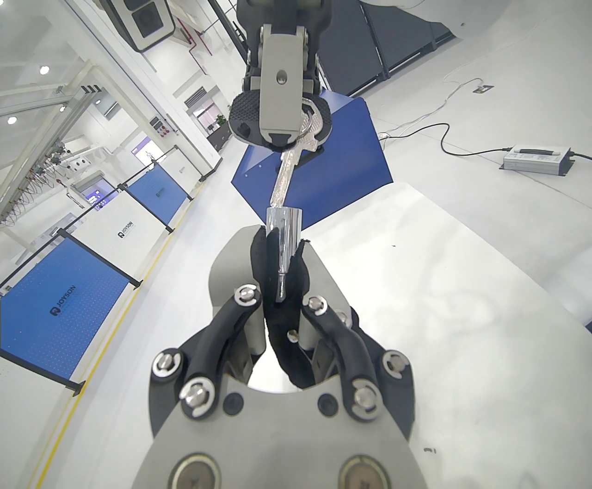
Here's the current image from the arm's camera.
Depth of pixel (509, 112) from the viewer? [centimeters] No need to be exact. 137 cm
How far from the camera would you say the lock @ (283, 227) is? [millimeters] 116 mm
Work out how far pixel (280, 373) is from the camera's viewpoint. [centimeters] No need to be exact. 34 cm
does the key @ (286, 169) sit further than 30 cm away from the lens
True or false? False
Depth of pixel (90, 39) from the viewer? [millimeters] 3540 mm
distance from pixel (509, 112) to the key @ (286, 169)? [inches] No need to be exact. 86 in
